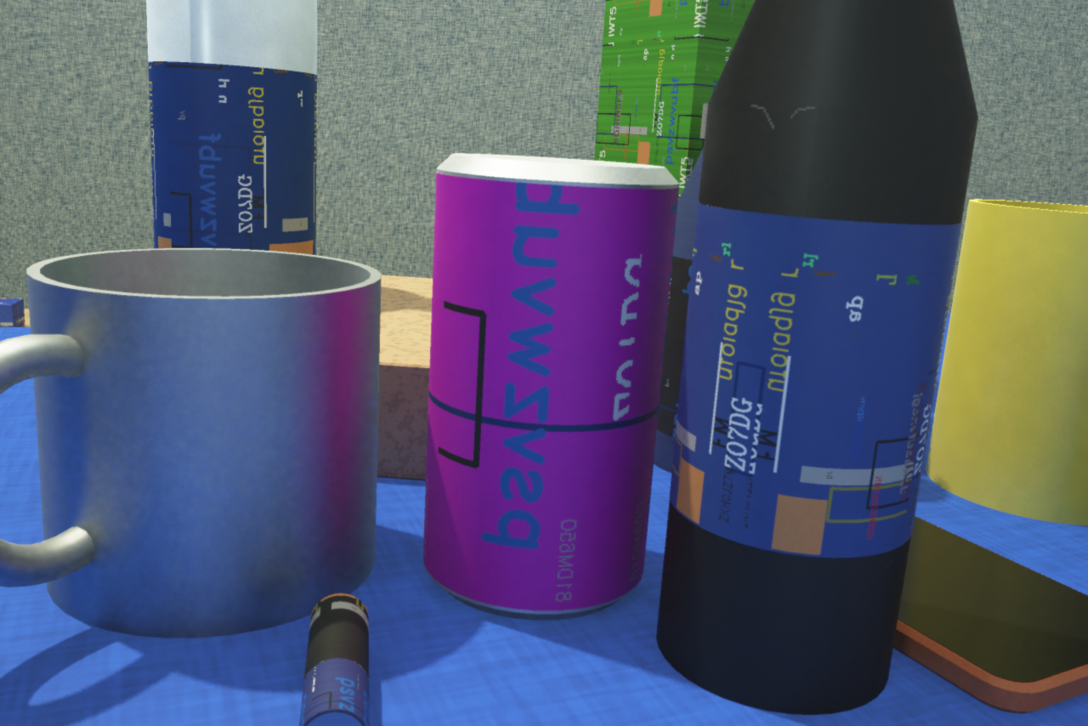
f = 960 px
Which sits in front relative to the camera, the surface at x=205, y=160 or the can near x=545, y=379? The can near x=545, y=379 sits closer.
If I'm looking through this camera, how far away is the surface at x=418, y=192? It's 326.5 centimeters away.
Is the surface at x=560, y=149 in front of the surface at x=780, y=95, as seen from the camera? No
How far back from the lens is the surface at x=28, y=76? Around 317.2 centimeters.
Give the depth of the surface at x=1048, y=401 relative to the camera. About 34.9 centimeters from the camera.
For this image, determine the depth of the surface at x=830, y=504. I'd say 21.2 centimeters.
